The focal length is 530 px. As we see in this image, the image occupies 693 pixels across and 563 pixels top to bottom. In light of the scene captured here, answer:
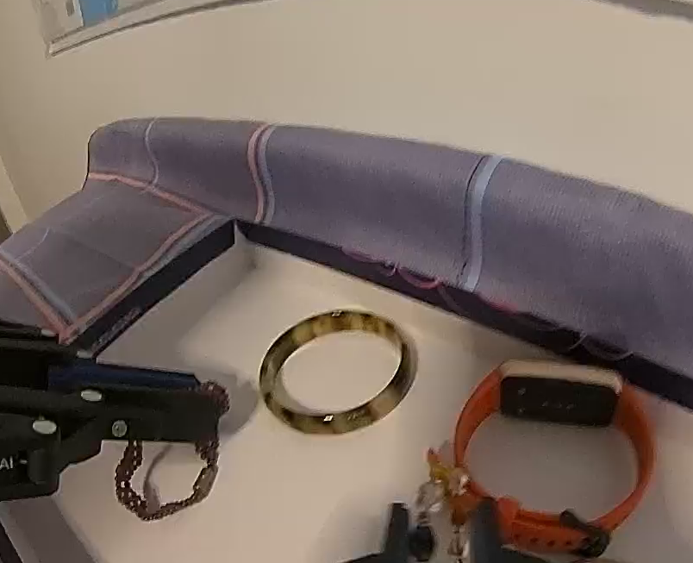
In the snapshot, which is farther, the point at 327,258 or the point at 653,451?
the point at 327,258

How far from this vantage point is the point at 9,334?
17.8cm

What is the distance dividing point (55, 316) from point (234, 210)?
0.518 feet

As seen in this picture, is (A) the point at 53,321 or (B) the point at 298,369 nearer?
(B) the point at 298,369

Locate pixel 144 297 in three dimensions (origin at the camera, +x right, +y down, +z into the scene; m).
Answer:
(-0.101, 0.004, 0.251)

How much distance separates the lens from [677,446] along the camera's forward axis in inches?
5.84

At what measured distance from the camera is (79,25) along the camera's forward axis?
499 mm

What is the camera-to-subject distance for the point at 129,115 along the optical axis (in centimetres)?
51.9

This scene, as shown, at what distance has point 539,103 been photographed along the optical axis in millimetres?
229

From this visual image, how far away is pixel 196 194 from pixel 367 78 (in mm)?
194

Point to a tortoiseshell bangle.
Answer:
(335, 384)

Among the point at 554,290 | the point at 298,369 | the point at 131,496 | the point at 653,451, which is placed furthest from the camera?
the point at 554,290

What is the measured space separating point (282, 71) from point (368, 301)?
0.19 metres

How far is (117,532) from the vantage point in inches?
6.82

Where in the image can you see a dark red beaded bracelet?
(168, 482)

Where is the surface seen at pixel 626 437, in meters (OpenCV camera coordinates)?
(0.096, 0.052, 0.157)

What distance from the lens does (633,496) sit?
128 millimetres

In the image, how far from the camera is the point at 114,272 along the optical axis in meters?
0.32

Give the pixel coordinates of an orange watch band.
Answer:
[556, 451]

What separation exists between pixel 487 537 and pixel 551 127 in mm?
199
